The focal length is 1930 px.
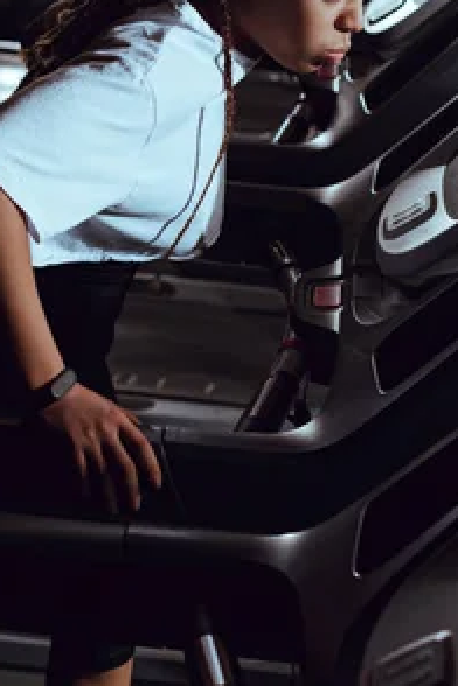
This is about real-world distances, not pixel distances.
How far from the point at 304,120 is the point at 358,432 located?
148 cm

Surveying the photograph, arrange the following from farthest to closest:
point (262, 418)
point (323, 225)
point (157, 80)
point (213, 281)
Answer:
1. point (213, 281)
2. point (323, 225)
3. point (262, 418)
4. point (157, 80)

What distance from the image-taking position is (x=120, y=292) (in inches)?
77.8

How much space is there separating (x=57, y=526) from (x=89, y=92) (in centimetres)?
42

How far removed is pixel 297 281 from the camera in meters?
2.65

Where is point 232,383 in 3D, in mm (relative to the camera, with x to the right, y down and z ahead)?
(6, 66, 3101)

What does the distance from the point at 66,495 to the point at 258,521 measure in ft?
0.78

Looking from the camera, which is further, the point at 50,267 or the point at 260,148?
the point at 260,148

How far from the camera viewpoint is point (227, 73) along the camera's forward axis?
72.9 inches

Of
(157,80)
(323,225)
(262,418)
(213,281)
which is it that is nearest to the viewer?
(157,80)

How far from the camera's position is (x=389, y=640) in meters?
1.48

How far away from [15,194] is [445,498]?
20.3 inches

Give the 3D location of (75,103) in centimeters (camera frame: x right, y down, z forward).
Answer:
(-14, -21, 174)

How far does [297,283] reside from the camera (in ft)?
8.64

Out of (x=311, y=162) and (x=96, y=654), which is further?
(x=311, y=162)

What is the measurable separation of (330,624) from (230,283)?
5.74 feet

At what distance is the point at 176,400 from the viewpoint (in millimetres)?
3010

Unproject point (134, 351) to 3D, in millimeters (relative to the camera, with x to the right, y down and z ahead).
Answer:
(-157, 14, 3204)

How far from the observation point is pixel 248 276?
3574mm

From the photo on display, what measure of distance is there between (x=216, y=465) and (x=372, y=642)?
47cm

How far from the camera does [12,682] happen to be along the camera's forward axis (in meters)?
2.44

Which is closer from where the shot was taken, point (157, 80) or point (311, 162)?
point (157, 80)

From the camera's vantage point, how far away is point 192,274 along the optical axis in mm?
3551
